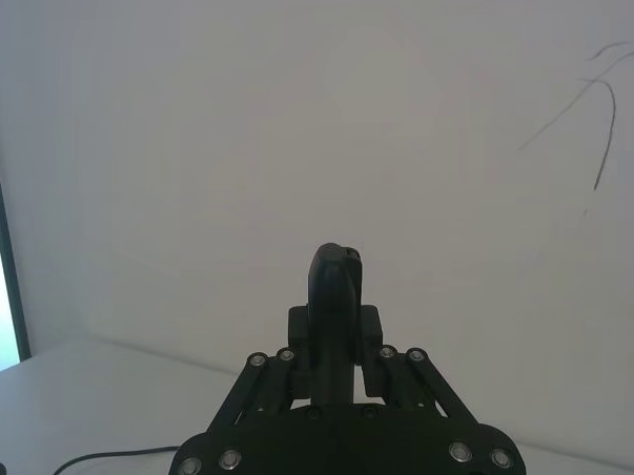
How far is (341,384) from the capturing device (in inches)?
6.21

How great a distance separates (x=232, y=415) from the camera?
0.123 m

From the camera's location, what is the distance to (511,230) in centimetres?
45.7

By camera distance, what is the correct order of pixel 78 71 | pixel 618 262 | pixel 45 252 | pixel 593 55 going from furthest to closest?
pixel 45 252, pixel 78 71, pixel 618 262, pixel 593 55

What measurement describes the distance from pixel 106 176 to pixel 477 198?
1.903 ft

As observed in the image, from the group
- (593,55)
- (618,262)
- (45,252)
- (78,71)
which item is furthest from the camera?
(45,252)

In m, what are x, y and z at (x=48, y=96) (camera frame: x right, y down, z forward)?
(-0.461, -0.244, 0.702)

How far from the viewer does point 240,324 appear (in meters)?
0.639

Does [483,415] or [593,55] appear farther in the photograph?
[483,415]

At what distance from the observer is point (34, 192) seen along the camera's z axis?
0.771 m

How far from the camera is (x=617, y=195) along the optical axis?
41.2 cm

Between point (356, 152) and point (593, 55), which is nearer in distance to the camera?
point (593, 55)

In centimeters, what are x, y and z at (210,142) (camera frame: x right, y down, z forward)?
(-15.2, -13.6, 59.0)

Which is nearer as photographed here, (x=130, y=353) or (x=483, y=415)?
(x=483, y=415)

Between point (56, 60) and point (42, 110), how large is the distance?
9.5cm

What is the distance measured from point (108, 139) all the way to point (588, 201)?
67.5 cm

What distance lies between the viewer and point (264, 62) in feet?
1.745

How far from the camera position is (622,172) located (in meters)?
0.406

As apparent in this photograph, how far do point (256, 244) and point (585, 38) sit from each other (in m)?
0.448

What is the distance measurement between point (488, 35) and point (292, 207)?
301mm

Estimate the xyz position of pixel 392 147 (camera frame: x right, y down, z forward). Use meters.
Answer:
(0.089, -0.106, 0.490)

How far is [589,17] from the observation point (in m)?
0.391

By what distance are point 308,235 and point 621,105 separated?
368mm
